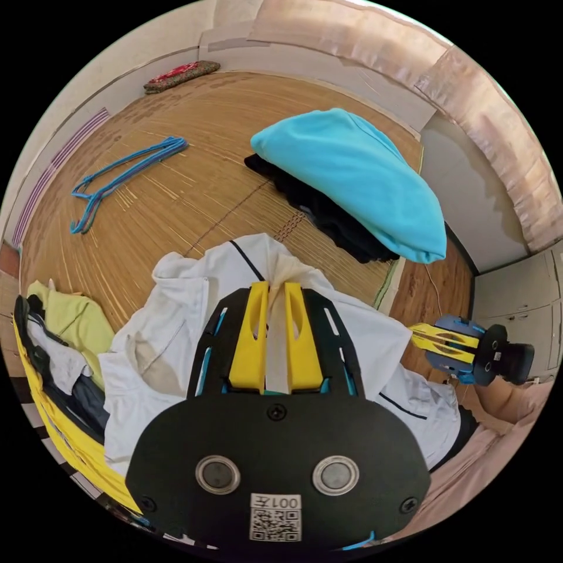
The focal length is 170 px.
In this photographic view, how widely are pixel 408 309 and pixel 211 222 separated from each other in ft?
3.607

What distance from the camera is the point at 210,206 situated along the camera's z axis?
237 mm

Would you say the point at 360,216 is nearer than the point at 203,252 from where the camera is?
Yes

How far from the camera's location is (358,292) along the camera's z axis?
0.232 m

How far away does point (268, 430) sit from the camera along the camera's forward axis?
0.041 meters

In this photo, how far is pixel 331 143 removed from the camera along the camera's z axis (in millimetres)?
134

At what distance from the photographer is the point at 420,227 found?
0.148 metres

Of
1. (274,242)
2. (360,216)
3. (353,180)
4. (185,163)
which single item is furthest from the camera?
(185,163)

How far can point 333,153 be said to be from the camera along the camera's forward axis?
137 millimetres

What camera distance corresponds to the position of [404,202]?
14.6 centimetres

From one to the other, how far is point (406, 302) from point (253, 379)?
109.7 cm

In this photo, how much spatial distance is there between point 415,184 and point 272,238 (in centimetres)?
20.3

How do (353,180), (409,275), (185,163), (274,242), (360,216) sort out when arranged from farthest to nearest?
1. (409,275)
2. (185,163)
3. (274,242)
4. (360,216)
5. (353,180)

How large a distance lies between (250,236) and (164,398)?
233mm

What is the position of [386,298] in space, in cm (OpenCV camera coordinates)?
(16.9, 2.1, 23.9)

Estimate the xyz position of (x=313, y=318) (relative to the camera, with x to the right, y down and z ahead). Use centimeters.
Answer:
(1.7, 1.9, 9.1)

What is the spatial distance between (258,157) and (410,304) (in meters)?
1.096

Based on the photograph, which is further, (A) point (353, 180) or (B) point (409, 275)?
(B) point (409, 275)

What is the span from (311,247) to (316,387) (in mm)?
205

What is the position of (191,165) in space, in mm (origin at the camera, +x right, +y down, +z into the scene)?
(-190, -249, 256)

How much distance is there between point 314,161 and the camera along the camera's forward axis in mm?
146

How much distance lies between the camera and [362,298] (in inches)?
9.07

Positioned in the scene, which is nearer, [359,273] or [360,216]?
[360,216]
